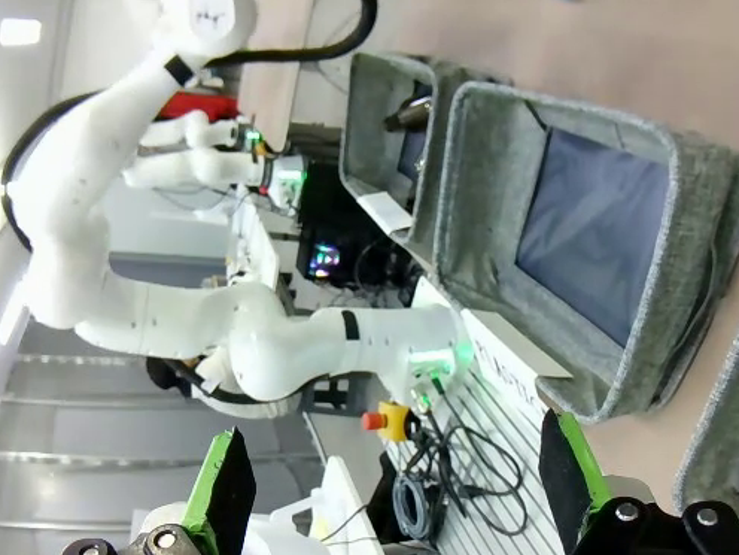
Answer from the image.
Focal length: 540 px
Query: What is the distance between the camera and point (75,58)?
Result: 15.1 feet
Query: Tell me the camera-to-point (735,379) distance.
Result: 0.9 feet
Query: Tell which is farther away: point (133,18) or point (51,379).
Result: Point (133,18)
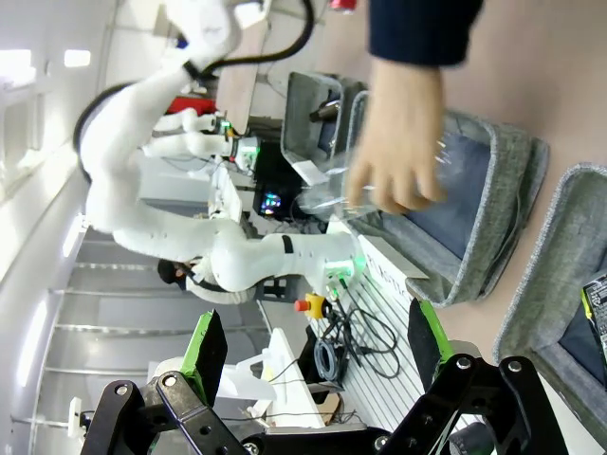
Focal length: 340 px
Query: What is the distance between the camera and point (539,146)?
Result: 1.1 feet
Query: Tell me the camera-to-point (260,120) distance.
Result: 7.1 feet
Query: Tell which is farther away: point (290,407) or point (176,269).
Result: Point (176,269)
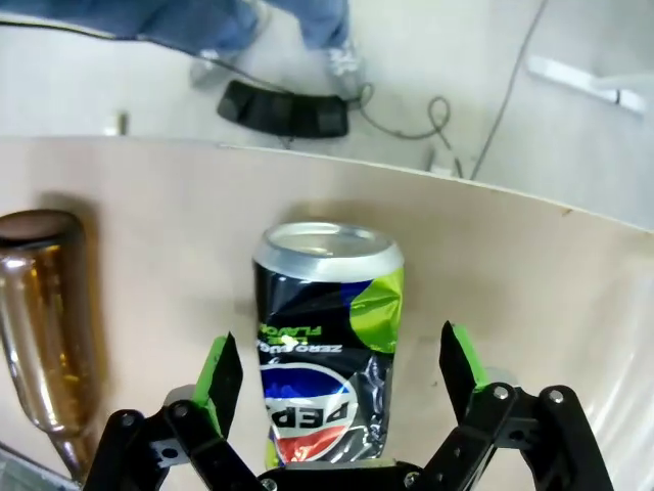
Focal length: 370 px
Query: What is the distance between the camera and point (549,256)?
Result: 0.5 feet
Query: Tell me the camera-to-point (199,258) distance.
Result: 0.5 feet
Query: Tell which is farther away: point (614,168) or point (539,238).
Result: Point (614,168)
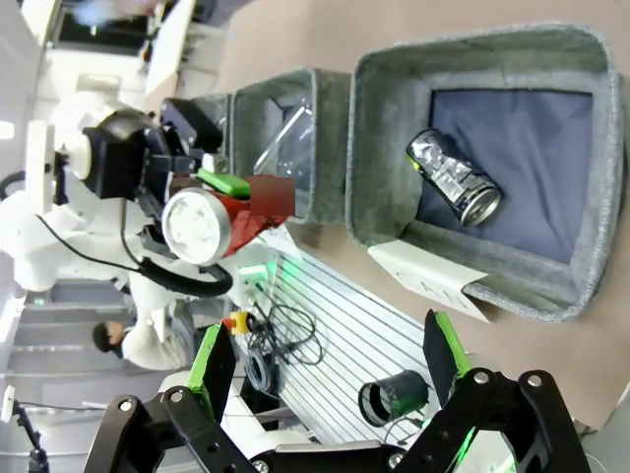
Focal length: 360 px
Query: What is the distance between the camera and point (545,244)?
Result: 1.0 feet
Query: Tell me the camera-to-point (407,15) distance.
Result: 1.4 feet
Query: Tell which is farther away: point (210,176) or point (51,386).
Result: Point (51,386)
